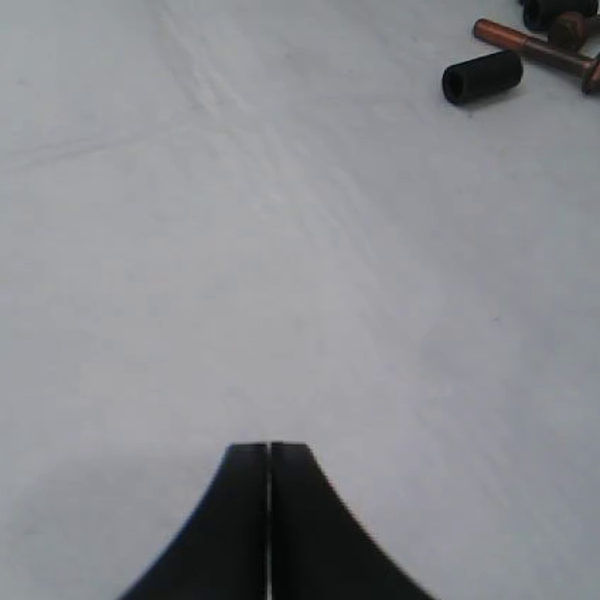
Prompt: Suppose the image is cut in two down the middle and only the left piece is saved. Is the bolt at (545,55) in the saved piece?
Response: No.

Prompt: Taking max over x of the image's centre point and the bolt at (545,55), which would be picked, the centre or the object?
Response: The object.

